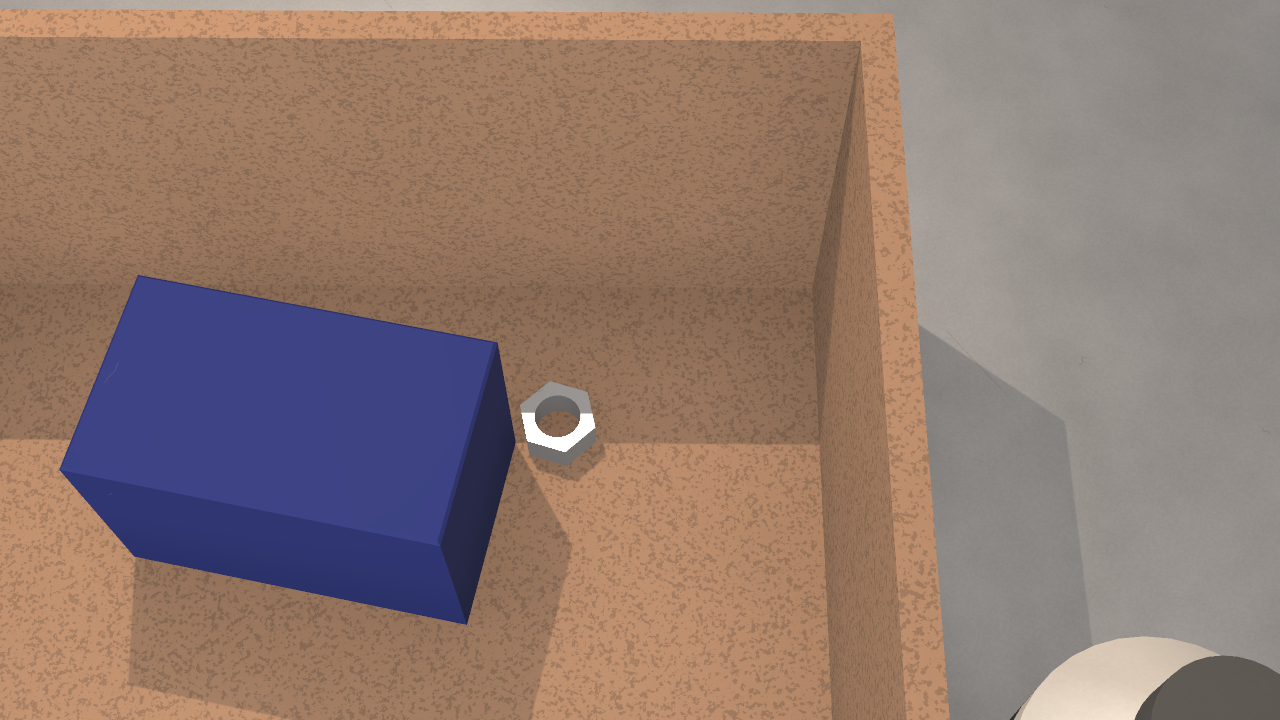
Looking through the camera, the nut at (558, 402) is about 44.5 centimetres away.
Looking through the camera, the box at (297, 447) is about 37.6 centimetres away.
Looking through the camera, pixel (195, 13) is about 36.7 centimetres away.
Looking through the camera, pixel (848, 82) is about 37.7 centimetres away.
Looking through the camera, pixel (430, 323) is about 46.3 centimetres away.
Looking through the camera, pixel (1206, 646) is about 42.2 centimetres away.
In camera coordinates, pixel (896, 162) has a depth of 34.8 centimetres.
Pixel (186, 277) appears at a camera distance of 46.5 centimetres.
